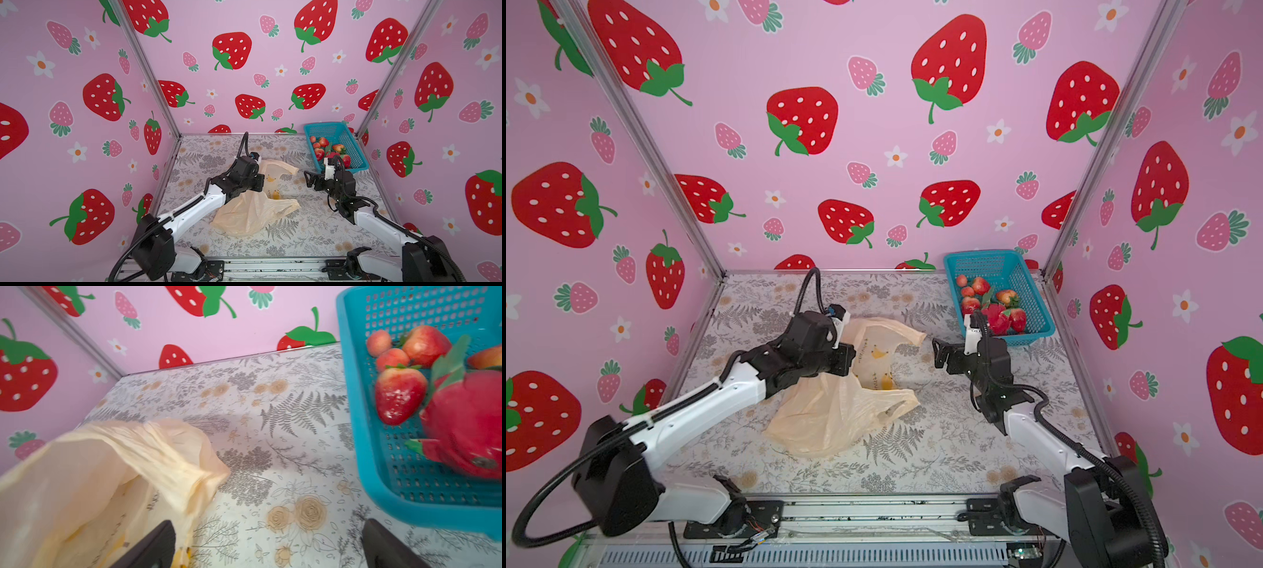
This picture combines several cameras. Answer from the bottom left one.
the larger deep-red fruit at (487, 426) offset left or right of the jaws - 17.6cm right
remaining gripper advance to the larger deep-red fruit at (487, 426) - 7.2cm
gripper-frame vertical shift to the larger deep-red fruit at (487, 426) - 1.4cm up
